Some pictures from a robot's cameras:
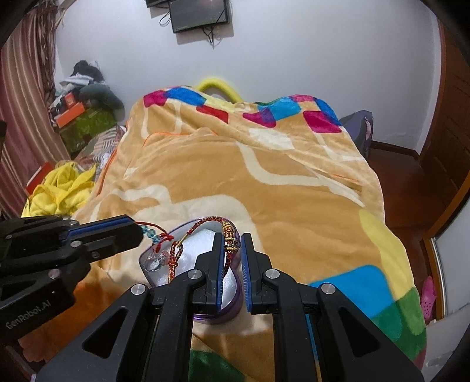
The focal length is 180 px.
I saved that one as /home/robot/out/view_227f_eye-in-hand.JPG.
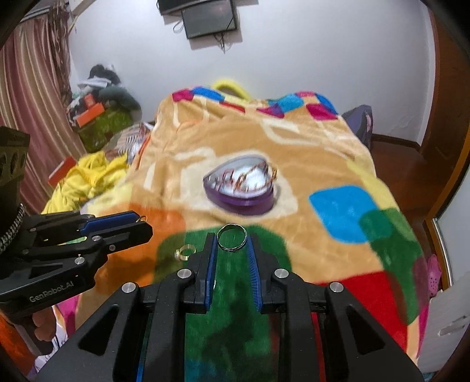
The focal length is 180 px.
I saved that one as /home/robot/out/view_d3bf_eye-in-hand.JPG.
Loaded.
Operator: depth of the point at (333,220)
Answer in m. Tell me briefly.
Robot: The point at (333,220) sits about 0.196 m away.
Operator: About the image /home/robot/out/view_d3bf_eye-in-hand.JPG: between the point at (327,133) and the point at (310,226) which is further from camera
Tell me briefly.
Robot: The point at (327,133), it's more distant.
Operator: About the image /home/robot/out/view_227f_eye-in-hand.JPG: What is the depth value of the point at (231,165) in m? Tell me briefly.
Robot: The point at (231,165) sits about 0.254 m away.
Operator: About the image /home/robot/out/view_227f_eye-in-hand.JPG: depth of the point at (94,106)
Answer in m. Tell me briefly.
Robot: Roughly 1.128 m from the viewpoint.
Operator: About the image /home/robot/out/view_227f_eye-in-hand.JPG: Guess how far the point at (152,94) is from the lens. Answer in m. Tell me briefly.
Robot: It's about 0.519 m away.
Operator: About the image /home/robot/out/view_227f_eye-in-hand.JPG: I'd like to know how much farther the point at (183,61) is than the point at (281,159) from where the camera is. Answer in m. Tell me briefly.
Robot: Roughly 0.785 m farther from the camera.
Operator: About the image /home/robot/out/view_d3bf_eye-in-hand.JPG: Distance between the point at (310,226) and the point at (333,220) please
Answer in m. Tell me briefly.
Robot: Around 0.032 m, point to point.
